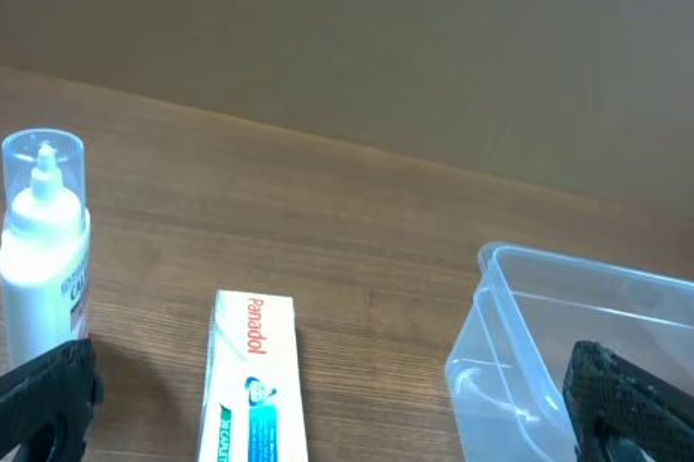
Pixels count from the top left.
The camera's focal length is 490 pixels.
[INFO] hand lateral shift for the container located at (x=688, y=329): 9.5 in right
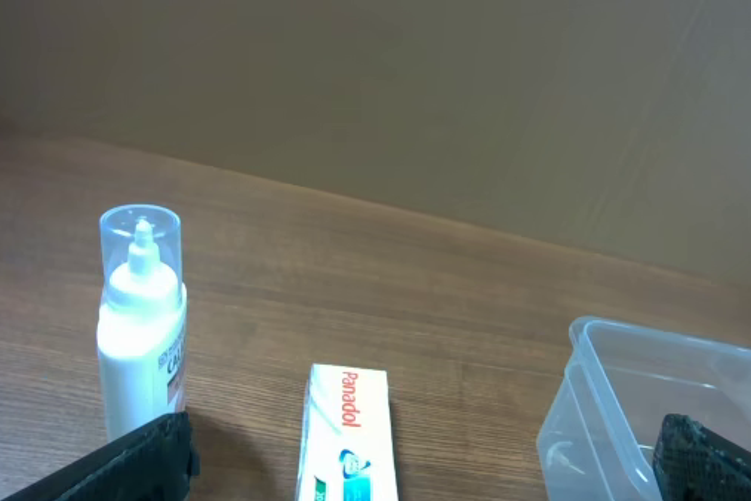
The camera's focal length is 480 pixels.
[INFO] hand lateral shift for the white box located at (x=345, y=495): 1.6 in left
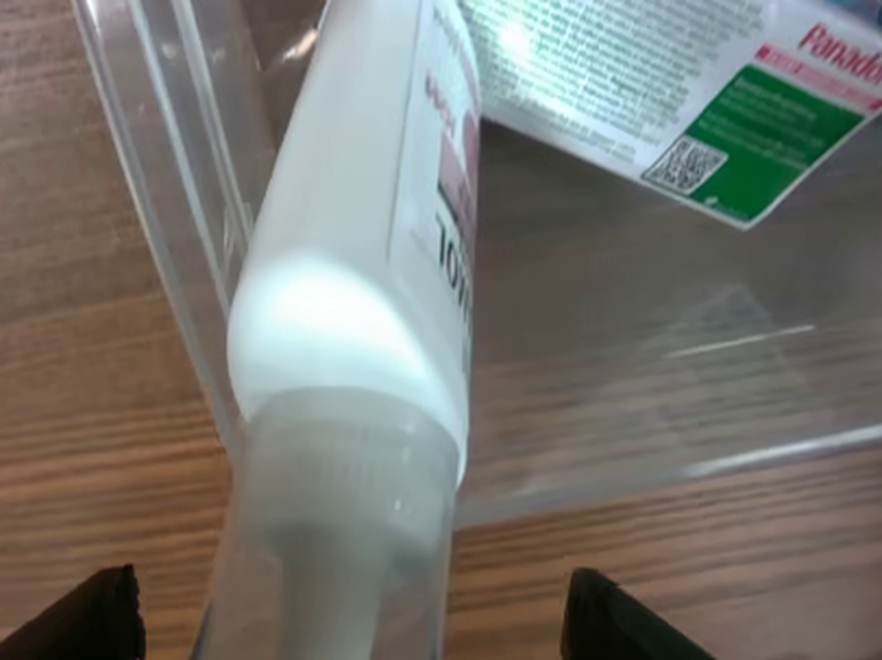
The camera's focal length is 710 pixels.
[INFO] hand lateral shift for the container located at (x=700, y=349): 4.6 in right
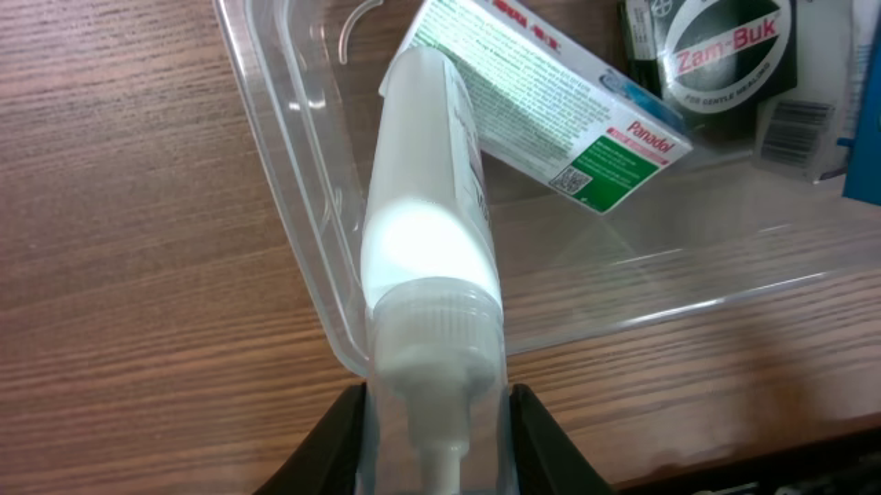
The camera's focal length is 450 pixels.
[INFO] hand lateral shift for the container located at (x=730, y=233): 6.9 in right
